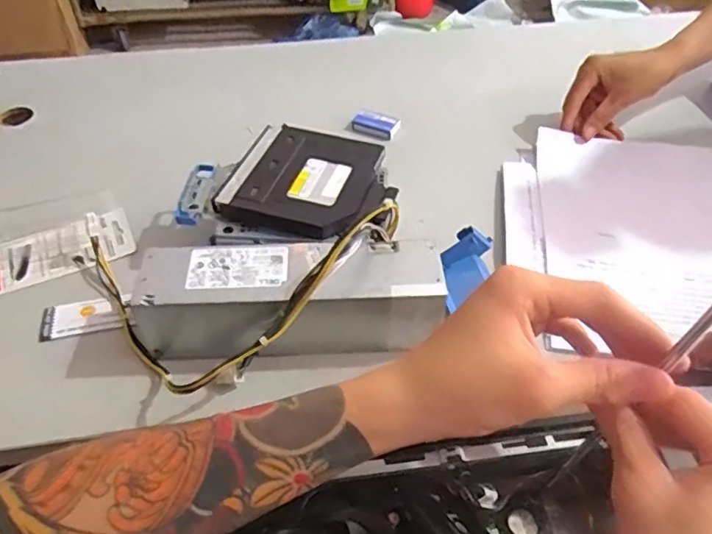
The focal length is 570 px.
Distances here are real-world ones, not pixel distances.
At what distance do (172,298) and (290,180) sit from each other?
0.173 m

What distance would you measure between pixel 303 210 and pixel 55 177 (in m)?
0.421

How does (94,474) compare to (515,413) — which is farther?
(94,474)

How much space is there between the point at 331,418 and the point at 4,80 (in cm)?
76.6

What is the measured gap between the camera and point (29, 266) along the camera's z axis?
54.2 cm

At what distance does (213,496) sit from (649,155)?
0.609 m

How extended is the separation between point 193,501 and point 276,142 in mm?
393

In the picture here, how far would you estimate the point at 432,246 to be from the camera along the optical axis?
46.8 centimetres

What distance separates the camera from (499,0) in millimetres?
2639

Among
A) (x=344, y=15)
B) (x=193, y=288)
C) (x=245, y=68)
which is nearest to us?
(x=193, y=288)

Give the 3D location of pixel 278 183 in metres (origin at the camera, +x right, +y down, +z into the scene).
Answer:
(-0.073, -0.079, 0.537)

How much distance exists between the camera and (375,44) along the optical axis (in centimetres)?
88.9

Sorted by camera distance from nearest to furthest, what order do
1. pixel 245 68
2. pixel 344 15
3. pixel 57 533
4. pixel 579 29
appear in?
pixel 57 533 < pixel 245 68 < pixel 579 29 < pixel 344 15

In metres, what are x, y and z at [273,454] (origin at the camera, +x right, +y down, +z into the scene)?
(-0.039, 0.089, 0.269)

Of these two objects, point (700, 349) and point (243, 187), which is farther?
point (243, 187)

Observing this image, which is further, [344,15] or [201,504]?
[344,15]

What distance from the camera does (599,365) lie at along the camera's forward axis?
0.256 m

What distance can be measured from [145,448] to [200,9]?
2539 millimetres

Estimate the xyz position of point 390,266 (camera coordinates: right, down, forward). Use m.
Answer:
(0.029, 0.000, 0.477)

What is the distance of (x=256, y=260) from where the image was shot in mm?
457

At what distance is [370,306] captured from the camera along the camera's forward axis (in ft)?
1.425

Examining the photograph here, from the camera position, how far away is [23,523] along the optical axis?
0.868ft

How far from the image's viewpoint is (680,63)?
2.127 feet
